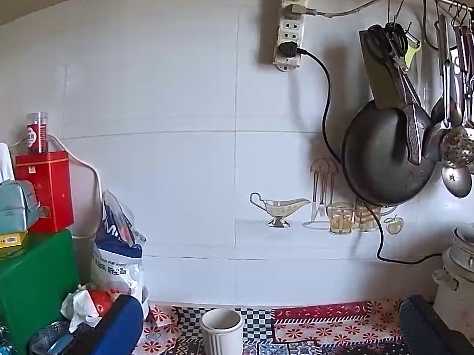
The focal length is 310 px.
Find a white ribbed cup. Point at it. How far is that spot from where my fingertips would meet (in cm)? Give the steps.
Where the fingertips would meet: at (270, 290), depth ≈ 13.1 cm
White ribbed cup: at (222, 334), depth ≈ 56.5 cm
Forward = object depth - fingertip depth = 56.5 - 13.1 = 43.4 cm
Right of the fingertips ≈ -9.6 cm
Down from the fingertips ≈ 20.9 cm
Total distance = sqrt(forward^2 + right^2 + down^2) = sqrt(43.4^2 + (-9.6)^2 + 20.9^2) = 49.1 cm
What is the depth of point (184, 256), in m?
0.713
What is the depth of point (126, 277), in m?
0.589
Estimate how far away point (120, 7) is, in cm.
55.7
